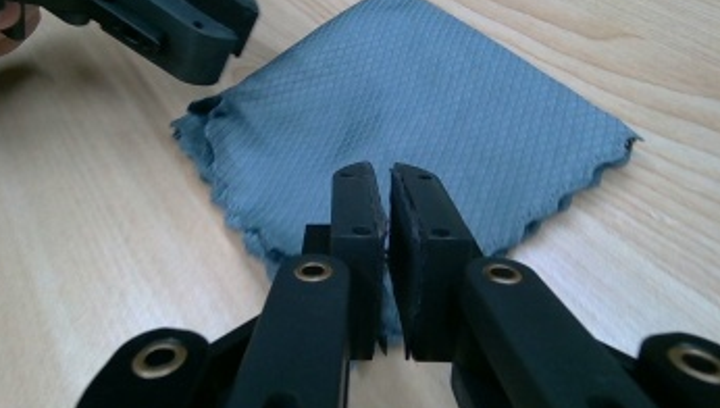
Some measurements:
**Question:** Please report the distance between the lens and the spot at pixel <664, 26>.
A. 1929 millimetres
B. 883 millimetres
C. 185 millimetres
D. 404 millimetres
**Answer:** C

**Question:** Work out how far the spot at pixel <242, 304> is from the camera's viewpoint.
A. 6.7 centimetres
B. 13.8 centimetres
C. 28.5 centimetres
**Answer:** B

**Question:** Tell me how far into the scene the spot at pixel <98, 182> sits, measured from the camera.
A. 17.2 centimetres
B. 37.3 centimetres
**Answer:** A

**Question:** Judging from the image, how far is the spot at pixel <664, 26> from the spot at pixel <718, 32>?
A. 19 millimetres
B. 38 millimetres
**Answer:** A

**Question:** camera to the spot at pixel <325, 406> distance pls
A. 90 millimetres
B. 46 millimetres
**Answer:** B

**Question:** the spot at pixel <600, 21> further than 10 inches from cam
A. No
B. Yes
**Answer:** A

